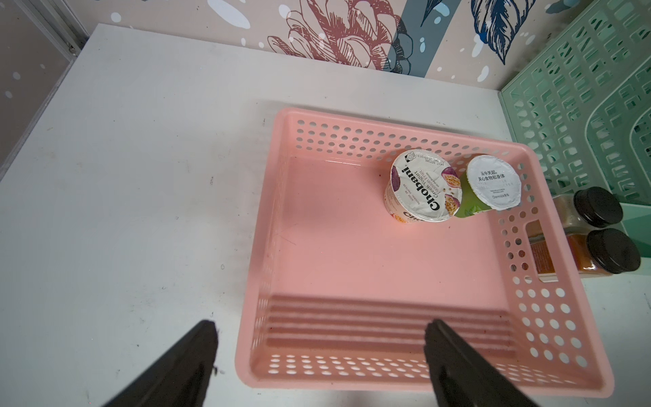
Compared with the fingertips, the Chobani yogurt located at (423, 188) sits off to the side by 12.7 centimeters to the right.
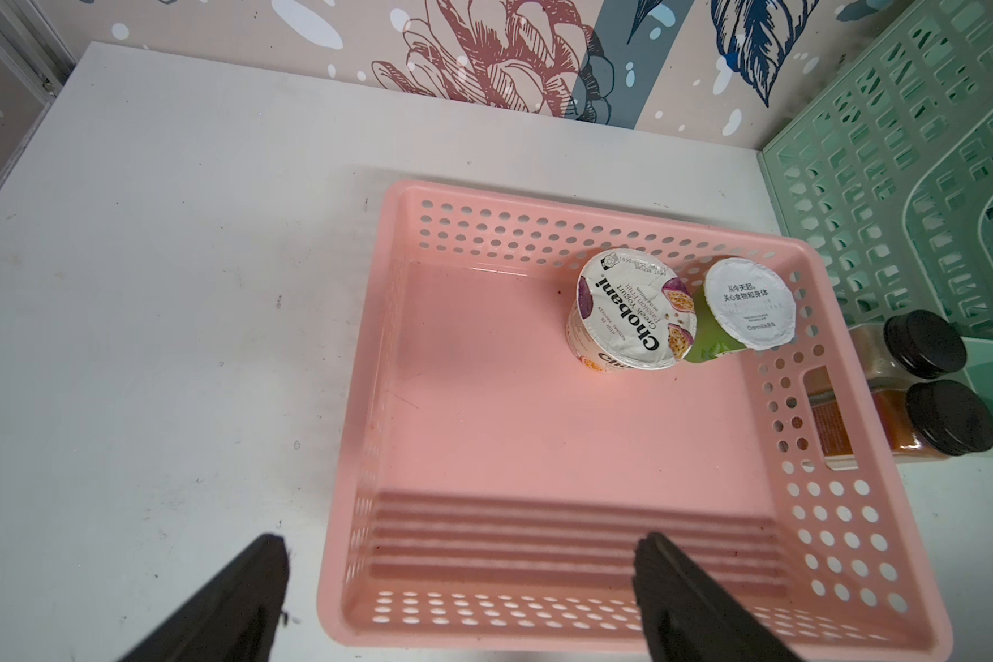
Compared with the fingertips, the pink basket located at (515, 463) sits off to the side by 4.0 centimeters to the right.
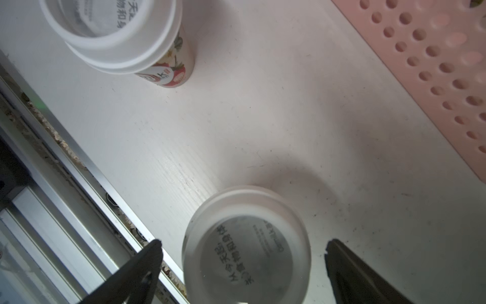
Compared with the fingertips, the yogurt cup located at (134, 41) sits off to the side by 5.7 centimeters to the left.
